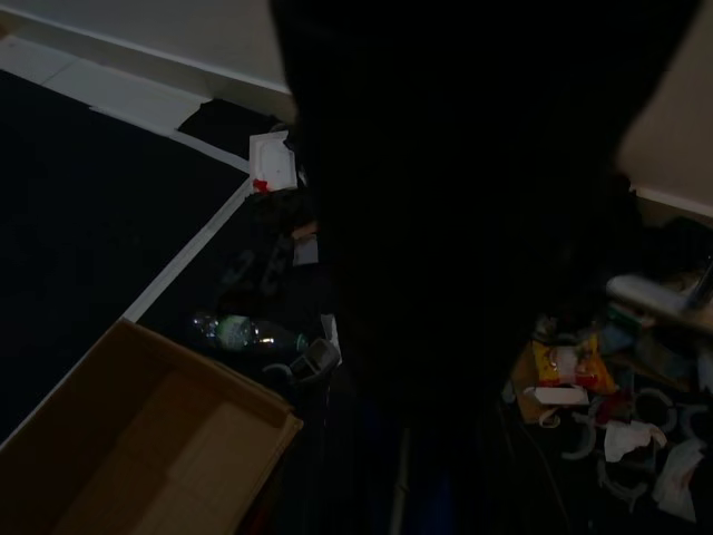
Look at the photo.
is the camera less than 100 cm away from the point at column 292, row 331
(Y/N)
Y
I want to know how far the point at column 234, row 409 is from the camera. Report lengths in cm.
68
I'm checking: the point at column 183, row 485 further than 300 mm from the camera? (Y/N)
Y
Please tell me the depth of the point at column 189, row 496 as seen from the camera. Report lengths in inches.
24
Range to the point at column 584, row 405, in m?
0.65
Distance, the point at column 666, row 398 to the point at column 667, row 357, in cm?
6
